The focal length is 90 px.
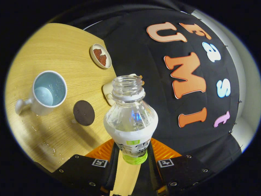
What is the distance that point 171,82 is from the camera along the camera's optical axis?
558 mm

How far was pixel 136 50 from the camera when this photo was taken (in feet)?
1.815

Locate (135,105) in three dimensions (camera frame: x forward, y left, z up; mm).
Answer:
(81, -4, -8)

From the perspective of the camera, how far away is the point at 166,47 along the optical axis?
0.498 m

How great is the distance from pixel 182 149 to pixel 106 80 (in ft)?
3.448

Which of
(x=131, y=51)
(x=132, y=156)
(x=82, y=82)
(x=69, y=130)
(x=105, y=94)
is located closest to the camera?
(x=132, y=156)

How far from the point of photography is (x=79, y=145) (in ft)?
0.681

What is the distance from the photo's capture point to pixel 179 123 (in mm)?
619

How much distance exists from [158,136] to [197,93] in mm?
525

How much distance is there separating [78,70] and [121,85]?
13.82 inches

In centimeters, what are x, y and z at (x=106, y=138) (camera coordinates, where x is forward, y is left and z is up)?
(33.8, 10.7, -19.6)

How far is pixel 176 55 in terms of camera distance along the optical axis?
1.631 feet

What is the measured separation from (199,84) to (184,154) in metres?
0.899

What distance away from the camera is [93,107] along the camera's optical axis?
34.1 centimetres

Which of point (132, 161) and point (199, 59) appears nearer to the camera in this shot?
point (132, 161)

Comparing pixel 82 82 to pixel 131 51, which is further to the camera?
pixel 131 51

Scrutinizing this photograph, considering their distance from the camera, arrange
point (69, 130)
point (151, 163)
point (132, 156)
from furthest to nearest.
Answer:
point (69, 130) > point (132, 156) > point (151, 163)

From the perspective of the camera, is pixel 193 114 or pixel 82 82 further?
pixel 193 114

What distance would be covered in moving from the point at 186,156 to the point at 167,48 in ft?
2.230

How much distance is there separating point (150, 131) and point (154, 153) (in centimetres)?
4.5

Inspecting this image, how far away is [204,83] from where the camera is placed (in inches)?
19.38

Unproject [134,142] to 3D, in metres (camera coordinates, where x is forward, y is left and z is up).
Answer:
(0.081, -0.004, -0.053)

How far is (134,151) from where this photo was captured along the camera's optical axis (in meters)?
0.098
